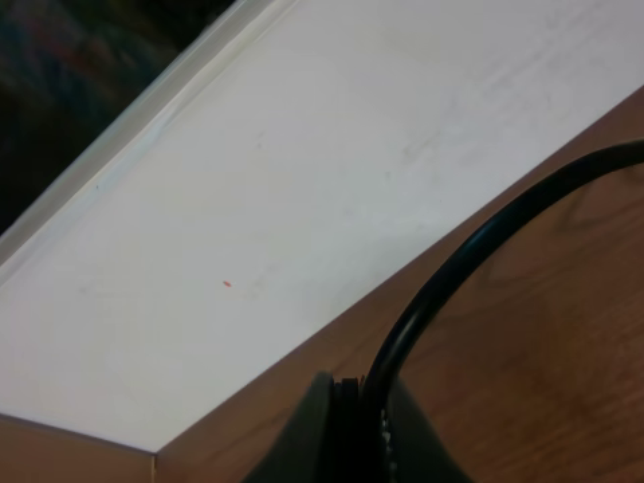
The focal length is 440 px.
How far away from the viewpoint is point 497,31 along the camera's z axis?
0.445 m

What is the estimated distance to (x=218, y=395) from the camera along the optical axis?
2.223ft

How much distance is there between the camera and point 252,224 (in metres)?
0.516

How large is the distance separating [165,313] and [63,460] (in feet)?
0.855

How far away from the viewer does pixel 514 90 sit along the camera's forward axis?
488 millimetres

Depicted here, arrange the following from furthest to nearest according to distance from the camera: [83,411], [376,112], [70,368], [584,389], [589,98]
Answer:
[83,411] > [70,368] > [589,98] > [376,112] > [584,389]

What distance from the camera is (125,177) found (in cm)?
45.4

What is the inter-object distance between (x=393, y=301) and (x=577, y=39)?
384mm

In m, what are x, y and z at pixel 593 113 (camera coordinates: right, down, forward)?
(0.349, -0.165, 0.530)

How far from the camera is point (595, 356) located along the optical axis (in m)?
0.393

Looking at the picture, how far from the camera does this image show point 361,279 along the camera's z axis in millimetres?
605

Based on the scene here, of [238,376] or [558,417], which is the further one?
[238,376]

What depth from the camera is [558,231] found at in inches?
19.17

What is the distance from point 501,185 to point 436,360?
246mm

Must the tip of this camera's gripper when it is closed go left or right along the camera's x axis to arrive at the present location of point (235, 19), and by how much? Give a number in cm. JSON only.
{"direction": "left", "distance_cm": 8.4}

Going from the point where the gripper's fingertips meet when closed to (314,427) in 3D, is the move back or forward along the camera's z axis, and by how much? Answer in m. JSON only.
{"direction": "back", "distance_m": 0.027}

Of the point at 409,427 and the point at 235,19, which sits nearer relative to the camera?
the point at 409,427

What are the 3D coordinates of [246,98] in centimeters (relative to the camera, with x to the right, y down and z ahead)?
(-7.3, -14.0, 43.4)

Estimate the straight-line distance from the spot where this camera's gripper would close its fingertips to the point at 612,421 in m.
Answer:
0.380

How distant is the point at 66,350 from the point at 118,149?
0.283 meters

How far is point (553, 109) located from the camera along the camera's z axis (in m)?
0.513

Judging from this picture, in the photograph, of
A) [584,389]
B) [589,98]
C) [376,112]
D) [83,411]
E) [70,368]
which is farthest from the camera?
[83,411]

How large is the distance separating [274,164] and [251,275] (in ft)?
0.509

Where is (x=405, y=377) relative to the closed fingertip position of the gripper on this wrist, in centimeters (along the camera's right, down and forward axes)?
(9.4, 12.9, 42.0)

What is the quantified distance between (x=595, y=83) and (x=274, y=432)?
0.611m

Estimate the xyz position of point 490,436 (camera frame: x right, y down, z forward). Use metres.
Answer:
(0.167, 0.194, 0.417)

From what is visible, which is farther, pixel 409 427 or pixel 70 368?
pixel 70 368
